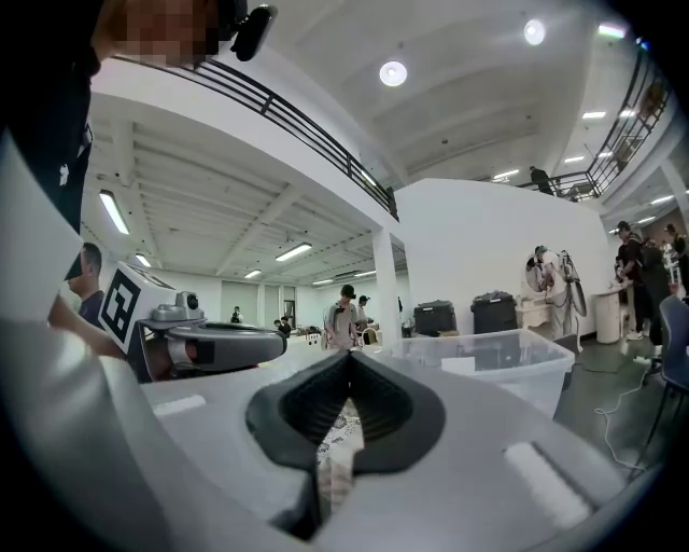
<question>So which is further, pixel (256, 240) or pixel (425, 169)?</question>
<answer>Pixel (425, 169) is more distant.</answer>
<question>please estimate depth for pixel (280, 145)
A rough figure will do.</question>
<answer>1.2 m or so.</answer>
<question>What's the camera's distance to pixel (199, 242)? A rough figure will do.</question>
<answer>Estimated at 2.6 m.</answer>
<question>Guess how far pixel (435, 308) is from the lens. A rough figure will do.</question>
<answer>It's roughly 2.1 m from the lens.</answer>
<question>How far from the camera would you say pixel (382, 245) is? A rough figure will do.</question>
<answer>I'd say 2.6 m.</answer>
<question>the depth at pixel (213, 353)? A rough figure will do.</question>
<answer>0.1 m, roughly.</answer>
